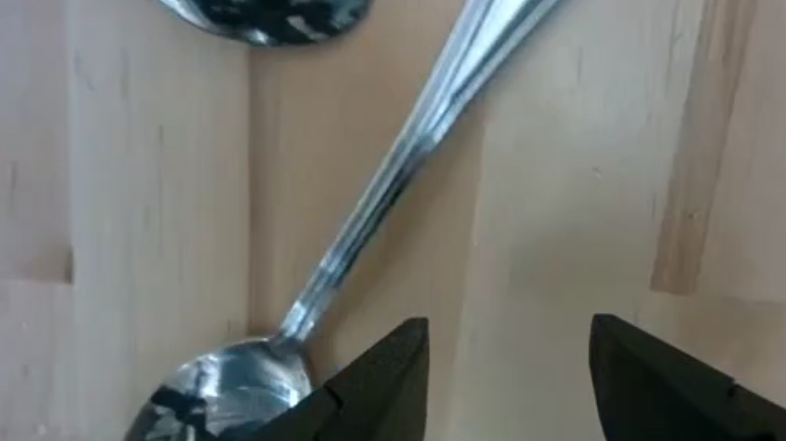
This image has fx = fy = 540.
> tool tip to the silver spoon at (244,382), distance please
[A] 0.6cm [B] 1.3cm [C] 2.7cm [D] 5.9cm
[D] 5.9cm
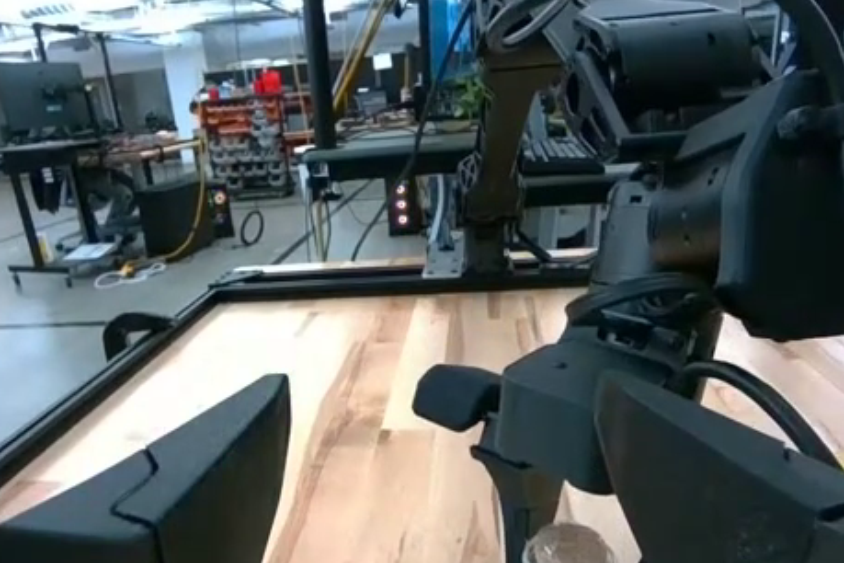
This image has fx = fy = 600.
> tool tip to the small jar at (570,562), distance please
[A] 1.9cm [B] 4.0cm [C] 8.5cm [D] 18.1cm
[D] 18.1cm
